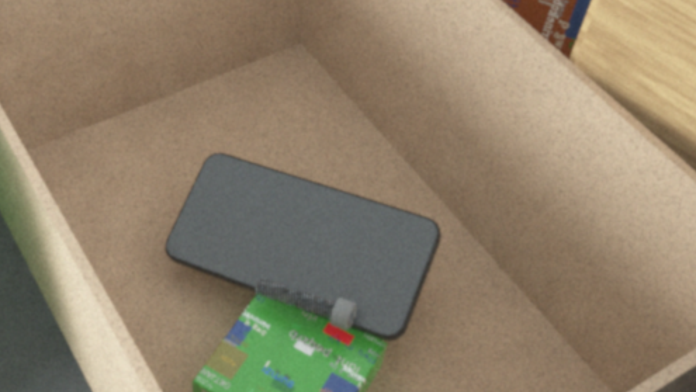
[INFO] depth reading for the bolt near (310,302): 19.9 inches
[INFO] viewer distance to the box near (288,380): 19.6 inches
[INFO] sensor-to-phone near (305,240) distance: 20.9 inches
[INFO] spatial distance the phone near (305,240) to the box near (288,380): 3.2 inches
